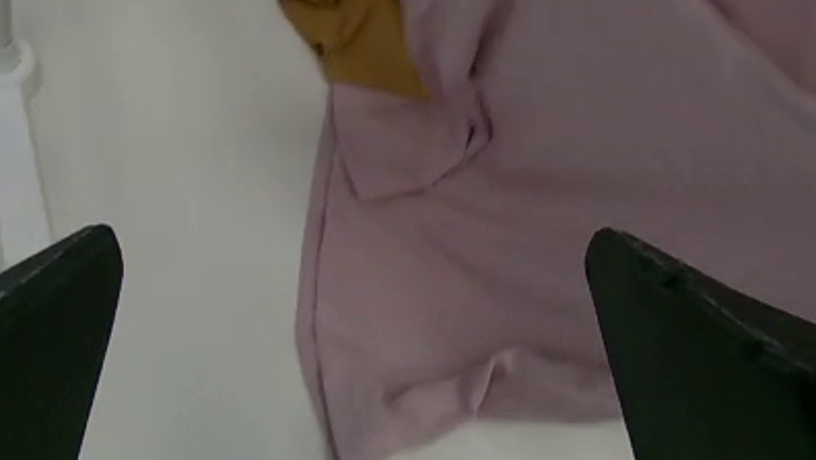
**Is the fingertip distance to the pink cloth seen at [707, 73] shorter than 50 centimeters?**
Yes.

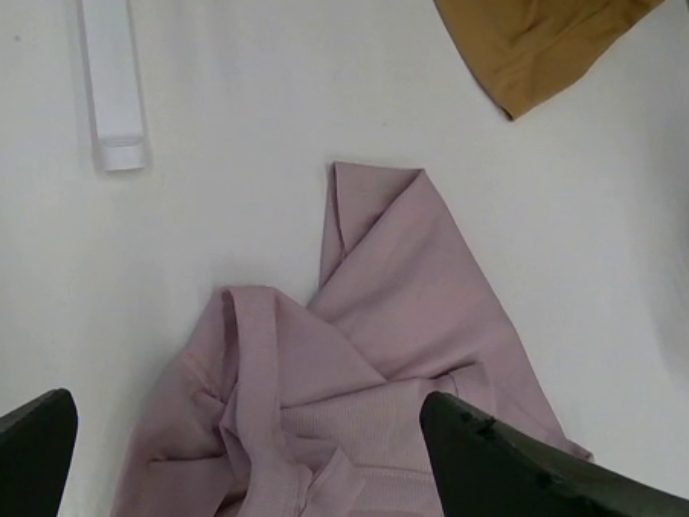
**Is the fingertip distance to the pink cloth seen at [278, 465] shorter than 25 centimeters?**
Yes.

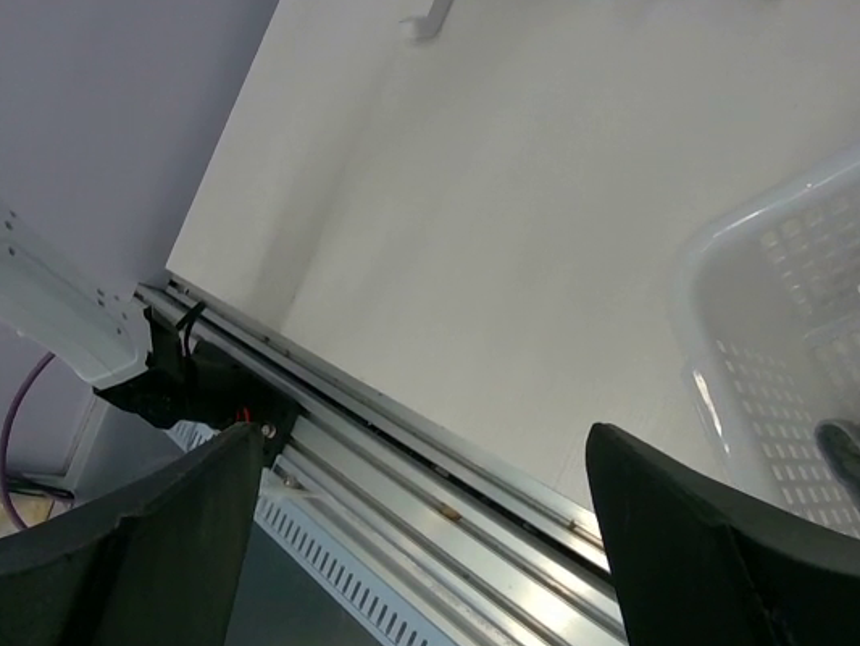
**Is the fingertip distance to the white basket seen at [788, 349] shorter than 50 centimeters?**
Yes.

